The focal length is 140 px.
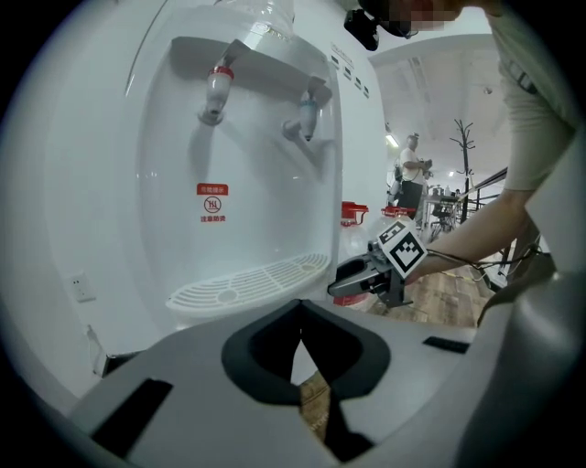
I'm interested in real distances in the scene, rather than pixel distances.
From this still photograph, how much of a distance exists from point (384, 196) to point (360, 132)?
61.0 cm

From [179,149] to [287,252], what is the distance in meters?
0.193

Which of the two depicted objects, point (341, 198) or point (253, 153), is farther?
point (341, 198)

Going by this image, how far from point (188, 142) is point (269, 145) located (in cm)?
10.0

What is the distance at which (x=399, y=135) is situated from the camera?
341.2 centimetres

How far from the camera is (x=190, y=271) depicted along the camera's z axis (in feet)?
0.435

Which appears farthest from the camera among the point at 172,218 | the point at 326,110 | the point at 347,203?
the point at 347,203

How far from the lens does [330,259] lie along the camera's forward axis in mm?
234

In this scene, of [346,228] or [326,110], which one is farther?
[346,228]

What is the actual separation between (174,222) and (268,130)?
162 millimetres

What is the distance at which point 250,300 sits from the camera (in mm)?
131

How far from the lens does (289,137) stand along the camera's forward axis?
179 mm

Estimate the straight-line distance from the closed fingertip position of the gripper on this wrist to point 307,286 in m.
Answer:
0.068

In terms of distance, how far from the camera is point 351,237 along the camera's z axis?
1.458 feet

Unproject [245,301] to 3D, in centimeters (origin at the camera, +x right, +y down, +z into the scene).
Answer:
(-5.0, 6.9, 12.9)

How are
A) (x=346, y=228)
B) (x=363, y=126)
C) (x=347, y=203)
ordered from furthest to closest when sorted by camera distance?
1. (x=363, y=126)
2. (x=346, y=228)
3. (x=347, y=203)

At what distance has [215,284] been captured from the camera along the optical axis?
14.5 cm

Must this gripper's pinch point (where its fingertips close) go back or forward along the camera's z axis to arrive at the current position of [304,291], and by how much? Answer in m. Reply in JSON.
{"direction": "forward", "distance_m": 0.067}

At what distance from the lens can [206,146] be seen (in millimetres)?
121

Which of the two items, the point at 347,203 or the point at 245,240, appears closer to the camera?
the point at 245,240

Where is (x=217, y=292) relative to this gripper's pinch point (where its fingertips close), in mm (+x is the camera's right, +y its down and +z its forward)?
(-94, 11, 25)

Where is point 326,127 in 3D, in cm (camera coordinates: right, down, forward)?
(5.3, -17.9, 19.3)

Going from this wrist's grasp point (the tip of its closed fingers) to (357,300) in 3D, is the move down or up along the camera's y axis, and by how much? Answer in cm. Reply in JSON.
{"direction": "down", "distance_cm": 18.3}

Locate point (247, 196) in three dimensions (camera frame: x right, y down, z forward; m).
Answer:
(-0.058, -0.046, 0.161)

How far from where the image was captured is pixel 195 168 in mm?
120

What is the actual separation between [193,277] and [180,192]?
3.76 inches
